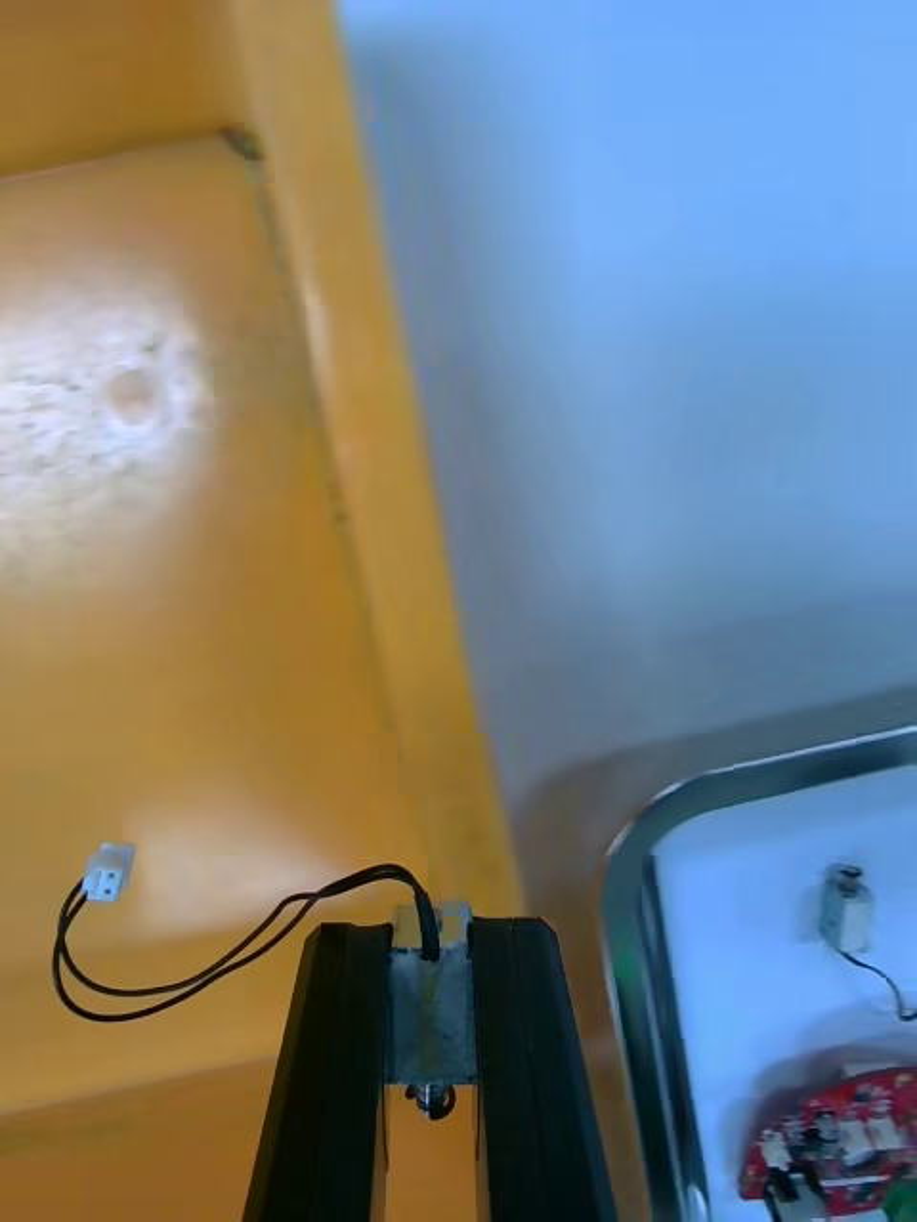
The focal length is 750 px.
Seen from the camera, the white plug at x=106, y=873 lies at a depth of 22.5 centimetres.
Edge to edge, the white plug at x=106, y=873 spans 1.3 centimetres.
